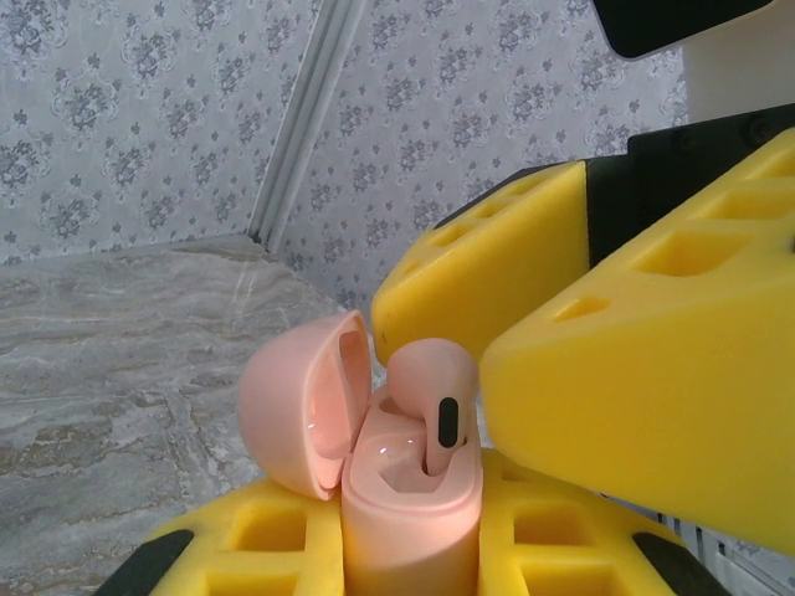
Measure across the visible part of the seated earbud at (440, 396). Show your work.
Actual size ~ 1.9 cm
Opposite edges: (414, 342), (463, 443)
Size in pixels = sqrt((463 - 414)**2 + (443 - 342)**2) = 112 px
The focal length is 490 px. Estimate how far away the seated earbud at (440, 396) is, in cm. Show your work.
Distance from the camera = focal length * actual size / size in pixels = 490 * 1.9 / 112 = 8.3 cm
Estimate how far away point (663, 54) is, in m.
0.538
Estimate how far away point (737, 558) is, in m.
0.597
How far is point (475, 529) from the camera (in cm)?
6.5
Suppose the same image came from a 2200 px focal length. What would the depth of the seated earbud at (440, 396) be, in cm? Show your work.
Distance from the camera = focal length * actual size / size in pixels = 2200 * 1.9 / 112 = 37.3 cm
